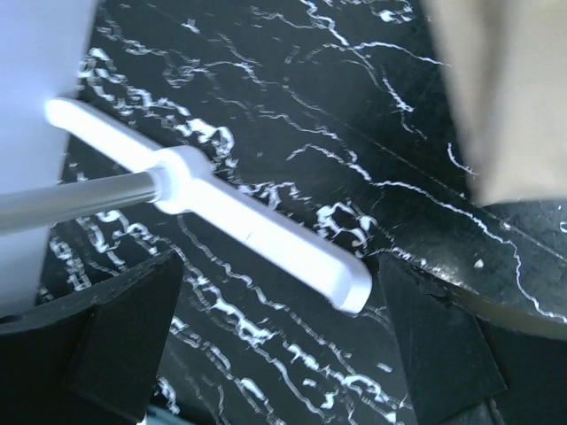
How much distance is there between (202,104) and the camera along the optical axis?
29.4 cm

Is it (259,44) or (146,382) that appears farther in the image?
(259,44)

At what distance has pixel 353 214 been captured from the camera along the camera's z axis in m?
0.243

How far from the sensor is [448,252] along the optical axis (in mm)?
216

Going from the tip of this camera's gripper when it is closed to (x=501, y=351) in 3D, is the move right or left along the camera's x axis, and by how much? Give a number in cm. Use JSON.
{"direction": "right", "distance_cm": 4.5}

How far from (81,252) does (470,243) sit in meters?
0.427

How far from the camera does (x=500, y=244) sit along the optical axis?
0.201m

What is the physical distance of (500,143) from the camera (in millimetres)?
193

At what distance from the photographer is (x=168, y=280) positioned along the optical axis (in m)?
0.134

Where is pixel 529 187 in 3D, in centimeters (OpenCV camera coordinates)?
(13.6, -1.6, 19.0)

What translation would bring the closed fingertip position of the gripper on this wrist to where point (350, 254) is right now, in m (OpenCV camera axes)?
(0.048, 0.008, 0.097)

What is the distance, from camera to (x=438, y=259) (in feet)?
0.721

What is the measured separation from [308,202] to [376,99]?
0.085m

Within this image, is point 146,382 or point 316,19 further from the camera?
point 316,19

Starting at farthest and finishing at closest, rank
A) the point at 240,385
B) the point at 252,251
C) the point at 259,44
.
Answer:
the point at 240,385
the point at 252,251
the point at 259,44

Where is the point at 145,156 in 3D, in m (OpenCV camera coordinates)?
(-0.124, -0.053, 0.307)

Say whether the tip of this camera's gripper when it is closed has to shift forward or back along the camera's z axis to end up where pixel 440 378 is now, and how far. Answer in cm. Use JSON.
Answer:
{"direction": "back", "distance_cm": 5.6}

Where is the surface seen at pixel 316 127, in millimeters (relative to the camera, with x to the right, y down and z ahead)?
(23, -63, 246)

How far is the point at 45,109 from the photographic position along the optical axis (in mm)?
364

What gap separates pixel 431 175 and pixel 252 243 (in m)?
0.135

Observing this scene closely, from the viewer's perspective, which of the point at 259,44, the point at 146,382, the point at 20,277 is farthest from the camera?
the point at 20,277

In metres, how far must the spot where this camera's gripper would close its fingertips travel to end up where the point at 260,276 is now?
0.149

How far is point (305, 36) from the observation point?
0.786ft

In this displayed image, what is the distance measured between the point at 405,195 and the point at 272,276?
126 millimetres

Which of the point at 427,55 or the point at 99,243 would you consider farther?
the point at 99,243

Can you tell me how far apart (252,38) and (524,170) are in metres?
0.204

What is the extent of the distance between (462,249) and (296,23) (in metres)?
0.188
